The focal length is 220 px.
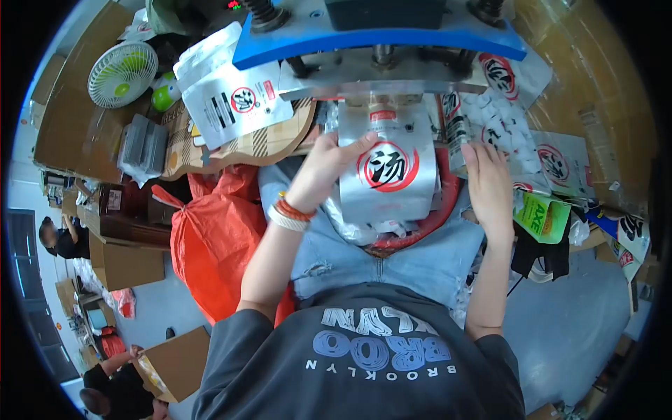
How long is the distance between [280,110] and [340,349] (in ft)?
1.271

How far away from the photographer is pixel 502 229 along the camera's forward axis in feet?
0.673

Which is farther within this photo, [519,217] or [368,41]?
[519,217]

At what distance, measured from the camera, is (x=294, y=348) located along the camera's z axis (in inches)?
8.61

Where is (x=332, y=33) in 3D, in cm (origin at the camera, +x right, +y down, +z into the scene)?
(-0.4, -11.9, 11.2)

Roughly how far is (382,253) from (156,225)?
1.647 meters

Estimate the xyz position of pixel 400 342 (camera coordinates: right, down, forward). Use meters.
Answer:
(0.081, 0.179, 0.231)

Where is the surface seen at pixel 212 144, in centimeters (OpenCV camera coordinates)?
(-25.5, -12.5, 37.0)

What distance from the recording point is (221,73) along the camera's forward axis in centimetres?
30.8

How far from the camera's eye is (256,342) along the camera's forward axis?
0.222 meters

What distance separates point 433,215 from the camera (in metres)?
0.548

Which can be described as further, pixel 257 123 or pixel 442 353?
pixel 257 123

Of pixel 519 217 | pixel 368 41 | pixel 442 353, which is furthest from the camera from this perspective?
pixel 519 217

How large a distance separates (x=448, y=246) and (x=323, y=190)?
33.9cm

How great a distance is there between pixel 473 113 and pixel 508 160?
10.1cm

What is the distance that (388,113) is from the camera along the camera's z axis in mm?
272

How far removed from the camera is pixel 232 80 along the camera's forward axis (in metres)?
0.320

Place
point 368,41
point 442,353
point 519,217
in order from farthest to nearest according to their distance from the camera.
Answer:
1. point 519,217
2. point 442,353
3. point 368,41

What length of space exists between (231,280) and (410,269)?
1.315ft

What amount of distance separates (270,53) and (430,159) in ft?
0.748

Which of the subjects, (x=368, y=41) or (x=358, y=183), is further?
(x=358, y=183)

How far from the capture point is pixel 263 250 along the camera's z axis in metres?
0.294

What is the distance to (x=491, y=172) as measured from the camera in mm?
213
